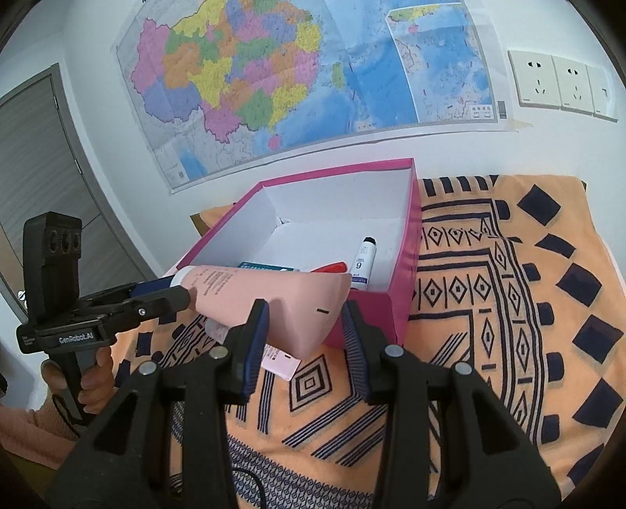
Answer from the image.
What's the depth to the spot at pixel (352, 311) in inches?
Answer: About 4.1in
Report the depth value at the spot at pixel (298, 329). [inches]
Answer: About 4.7in
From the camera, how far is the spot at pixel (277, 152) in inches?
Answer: About 18.1in
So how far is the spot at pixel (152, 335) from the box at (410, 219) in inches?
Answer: About 17.9in
